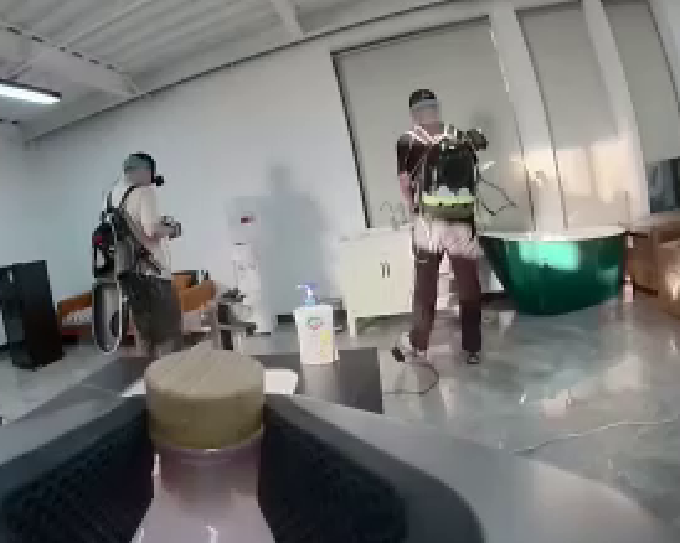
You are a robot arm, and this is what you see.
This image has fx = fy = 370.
<question>In this picture, how far from the camera is the point at [428, 11]? [m] Format: JSON</question>
<answer>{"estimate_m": 3.12}</answer>
<question>In this picture, how far from the camera is the point at [338, 239]? [m] Format: JSON</question>
<answer>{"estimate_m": 3.46}</answer>
<question>In this picture, how far from the camera is the point at [353, 293]? [m] Format: JSON</question>
<answer>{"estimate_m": 3.19}</answer>
<question>In this picture, how far from the camera is the point at [70, 48]? [m] Format: JSON</question>
<answer>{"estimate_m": 2.23}</answer>
<question>In this picture, how far from the camera is the point at [90, 83]? [m] Format: JSON</question>
<answer>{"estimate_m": 2.62}</answer>
<question>In this picture, how far from the camera is the point at [547, 142]? [m] Format: JSON</question>
<answer>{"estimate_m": 3.30}</answer>
<question>depth from camera for the point at [420, 78]
[m] Format: JSON</question>
<answer>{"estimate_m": 3.39}</answer>
<question>need distance the point at [353, 293] to the point at [547, 142]
[m] Format: JSON</question>
<answer>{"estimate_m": 2.23}</answer>
